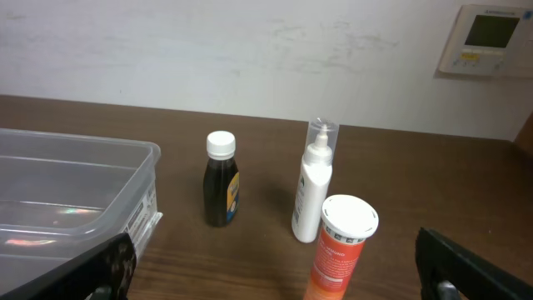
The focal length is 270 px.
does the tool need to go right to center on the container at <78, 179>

No

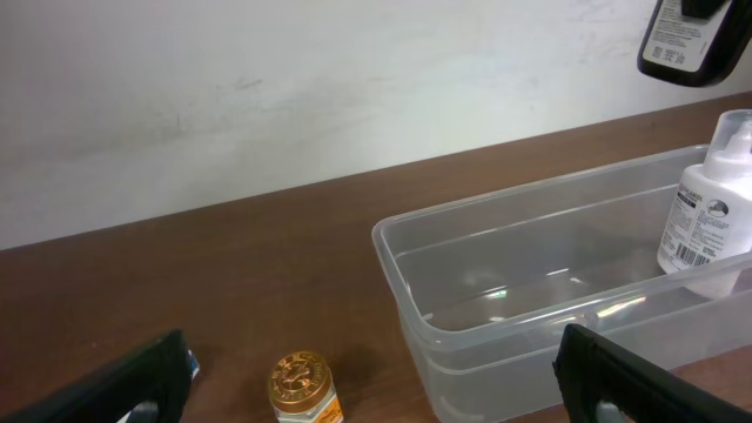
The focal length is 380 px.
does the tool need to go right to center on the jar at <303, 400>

No

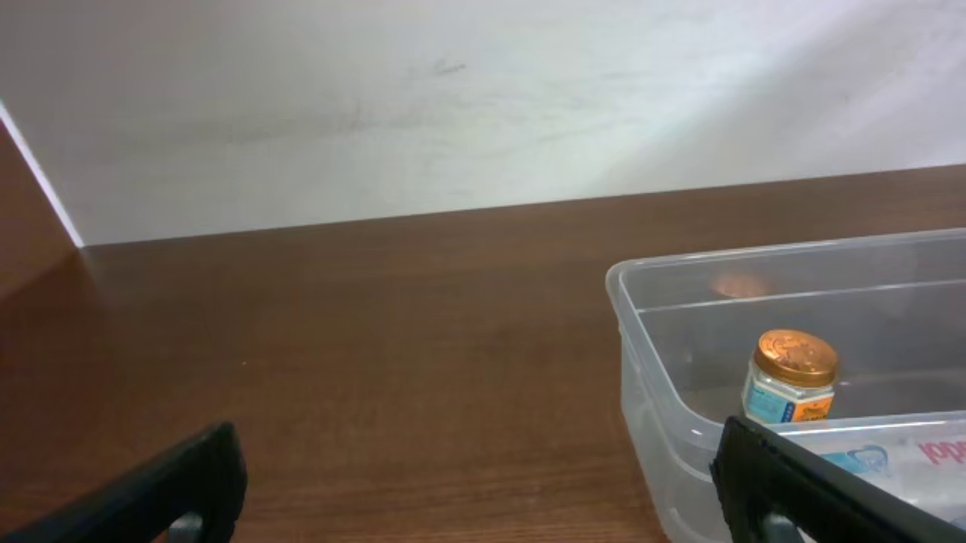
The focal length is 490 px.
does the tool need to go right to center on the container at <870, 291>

Yes

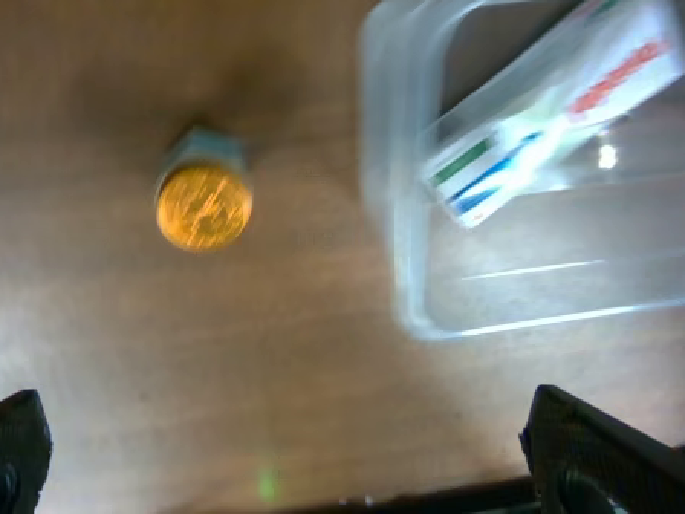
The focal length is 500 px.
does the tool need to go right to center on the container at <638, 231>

Yes

